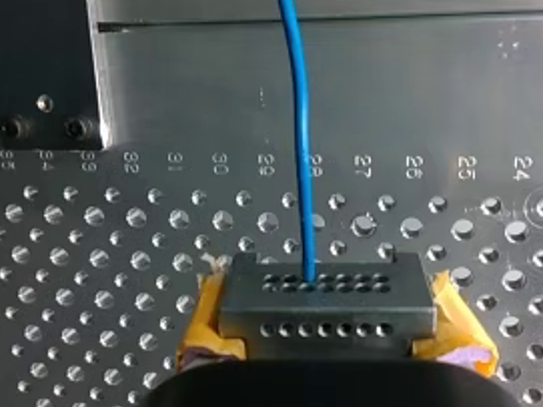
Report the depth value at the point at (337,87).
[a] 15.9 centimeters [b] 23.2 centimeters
b
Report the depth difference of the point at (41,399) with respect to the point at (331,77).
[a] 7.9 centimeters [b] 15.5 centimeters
a
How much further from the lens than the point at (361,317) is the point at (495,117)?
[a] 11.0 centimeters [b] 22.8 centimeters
a
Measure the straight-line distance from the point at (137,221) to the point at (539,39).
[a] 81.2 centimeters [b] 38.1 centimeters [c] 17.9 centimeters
c
